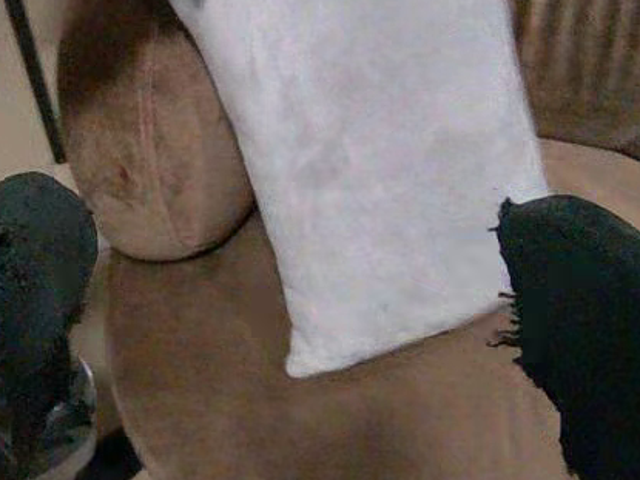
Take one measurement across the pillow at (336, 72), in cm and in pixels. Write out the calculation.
Physical span ≈ 22.9 cm
Endpoints: (229, 112), (506, 11)
Span in pixels = sqrt((506 - 229)^2 + (112 - 11)^2) = 295 px
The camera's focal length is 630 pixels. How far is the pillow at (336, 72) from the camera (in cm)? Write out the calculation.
Depth = focal length * physical span / span in pixels = 630 * 22.9 / 295 = 48.9 cm
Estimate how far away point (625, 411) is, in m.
0.07
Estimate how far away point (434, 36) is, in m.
0.48
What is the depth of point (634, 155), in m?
0.71
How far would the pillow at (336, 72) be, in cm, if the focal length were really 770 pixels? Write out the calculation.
Depth = focal length * physical span / span in pixels = 770 * 22.9 / 295 = 59.8 cm
